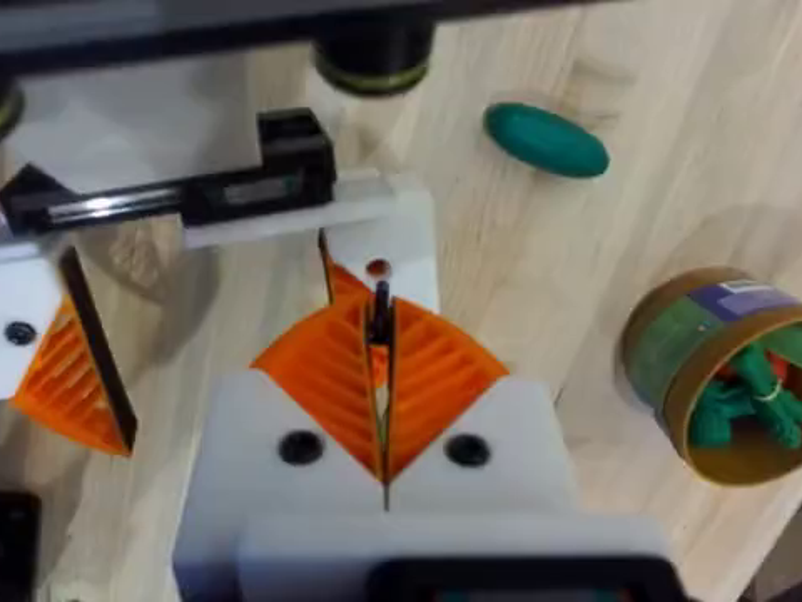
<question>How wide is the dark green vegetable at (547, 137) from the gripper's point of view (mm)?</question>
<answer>34 millimeters.</answer>
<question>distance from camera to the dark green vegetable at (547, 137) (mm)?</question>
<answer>381 millimeters.</answer>
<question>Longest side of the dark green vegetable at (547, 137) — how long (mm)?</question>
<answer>89 millimeters.</answer>
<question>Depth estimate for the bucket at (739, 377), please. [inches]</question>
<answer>17.5 inches.</answer>
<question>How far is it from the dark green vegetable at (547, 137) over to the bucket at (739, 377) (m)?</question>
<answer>0.232 meters.</answer>
